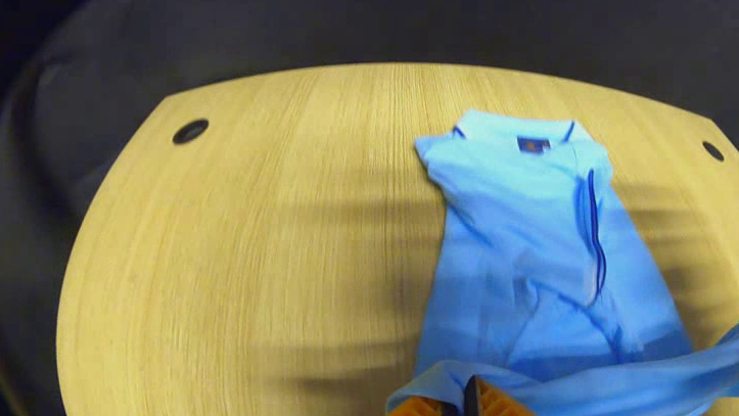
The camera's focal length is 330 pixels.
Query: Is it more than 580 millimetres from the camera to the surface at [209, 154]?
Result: no
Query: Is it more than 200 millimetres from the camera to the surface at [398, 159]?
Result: yes
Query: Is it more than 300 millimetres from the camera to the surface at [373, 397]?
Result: no
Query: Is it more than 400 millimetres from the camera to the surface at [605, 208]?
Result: no
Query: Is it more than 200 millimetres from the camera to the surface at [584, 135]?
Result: yes
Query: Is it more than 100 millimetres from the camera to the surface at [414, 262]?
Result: yes
